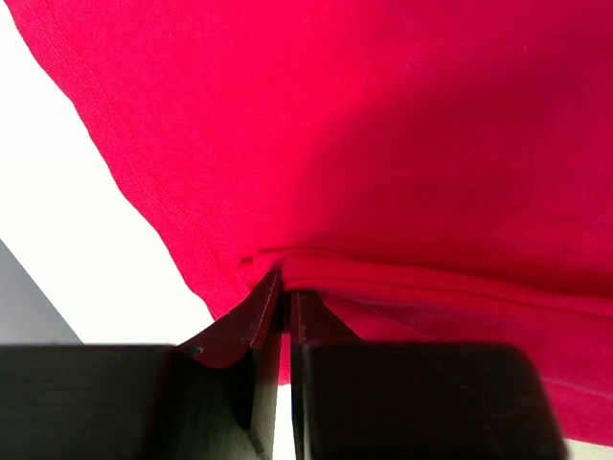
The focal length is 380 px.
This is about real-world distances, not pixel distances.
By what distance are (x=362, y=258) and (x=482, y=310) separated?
1.71 inches

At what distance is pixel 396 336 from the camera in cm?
13.6

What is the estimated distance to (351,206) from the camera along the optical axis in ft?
0.414

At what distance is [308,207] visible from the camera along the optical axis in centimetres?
13.1

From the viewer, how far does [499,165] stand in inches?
4.29

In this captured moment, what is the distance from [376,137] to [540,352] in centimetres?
9.0

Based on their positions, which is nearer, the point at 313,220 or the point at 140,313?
the point at 313,220

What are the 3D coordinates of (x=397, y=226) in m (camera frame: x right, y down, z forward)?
(0.032, -0.003, 0.126)

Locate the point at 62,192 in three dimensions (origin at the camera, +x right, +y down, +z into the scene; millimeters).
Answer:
(-122, -23, 189)

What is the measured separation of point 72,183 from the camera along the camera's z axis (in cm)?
18.2

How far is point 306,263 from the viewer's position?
13.9 cm

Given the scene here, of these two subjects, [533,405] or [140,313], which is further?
[140,313]

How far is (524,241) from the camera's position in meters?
0.114

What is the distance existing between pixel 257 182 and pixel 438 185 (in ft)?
0.202

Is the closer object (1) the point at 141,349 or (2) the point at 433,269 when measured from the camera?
(1) the point at 141,349

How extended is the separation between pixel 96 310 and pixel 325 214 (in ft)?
0.620

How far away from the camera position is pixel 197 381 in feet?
0.128
